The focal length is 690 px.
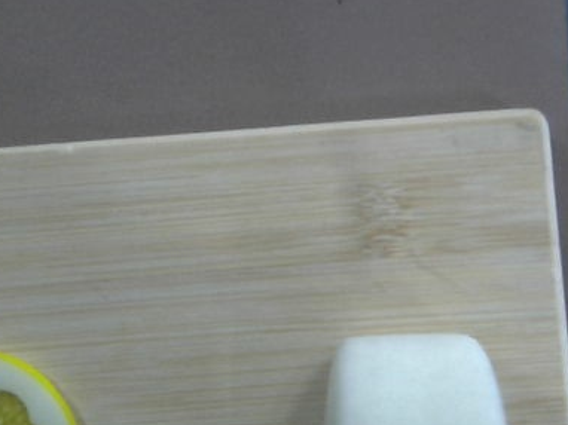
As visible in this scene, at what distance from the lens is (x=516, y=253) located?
0.17m

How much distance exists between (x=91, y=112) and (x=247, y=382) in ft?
0.27

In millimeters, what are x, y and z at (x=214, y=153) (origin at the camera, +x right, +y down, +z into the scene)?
(-17, -15, 174)

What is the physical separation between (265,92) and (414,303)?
6.8cm

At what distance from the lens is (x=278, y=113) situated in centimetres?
18.5

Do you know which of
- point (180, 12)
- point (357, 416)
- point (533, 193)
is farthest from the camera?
point (180, 12)

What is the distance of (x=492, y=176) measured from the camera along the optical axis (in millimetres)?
167

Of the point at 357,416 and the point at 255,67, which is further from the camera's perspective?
the point at 255,67

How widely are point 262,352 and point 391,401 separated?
0.04m

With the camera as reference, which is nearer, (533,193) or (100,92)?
(533,193)

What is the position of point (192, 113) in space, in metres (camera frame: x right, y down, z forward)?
(-0.024, -0.027, 0.187)

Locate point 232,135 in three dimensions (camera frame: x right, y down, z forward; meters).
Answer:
(-0.013, -0.019, 0.174)

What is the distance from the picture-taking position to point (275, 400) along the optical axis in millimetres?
172

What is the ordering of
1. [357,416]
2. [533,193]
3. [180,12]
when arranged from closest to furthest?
[357,416] → [533,193] → [180,12]

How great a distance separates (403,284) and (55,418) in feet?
0.29

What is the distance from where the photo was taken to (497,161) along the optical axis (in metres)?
0.17

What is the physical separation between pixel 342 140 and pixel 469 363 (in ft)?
0.20

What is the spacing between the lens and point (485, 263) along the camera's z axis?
168mm

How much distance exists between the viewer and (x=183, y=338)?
174 mm

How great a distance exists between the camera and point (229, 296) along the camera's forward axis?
0.568 feet

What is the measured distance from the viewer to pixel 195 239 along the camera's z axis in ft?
0.57

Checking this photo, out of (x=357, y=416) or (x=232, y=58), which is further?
(x=232, y=58)

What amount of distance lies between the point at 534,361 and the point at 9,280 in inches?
5.15
